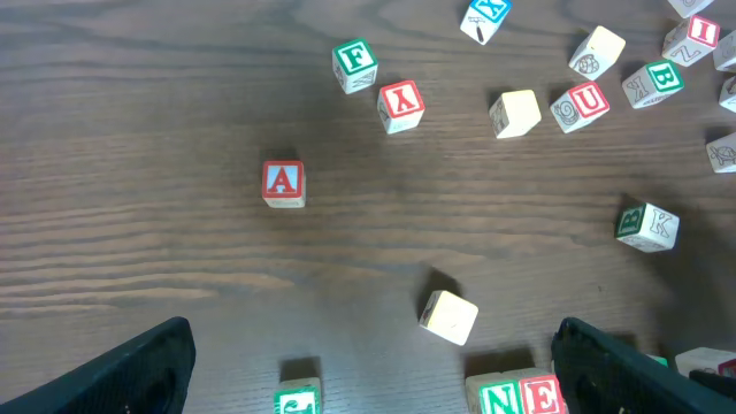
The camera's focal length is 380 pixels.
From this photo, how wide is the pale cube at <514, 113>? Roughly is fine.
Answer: 4 cm, roughly.
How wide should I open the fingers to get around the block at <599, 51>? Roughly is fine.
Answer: 3 cm
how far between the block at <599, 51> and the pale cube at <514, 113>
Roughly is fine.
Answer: My estimate is 11 cm.
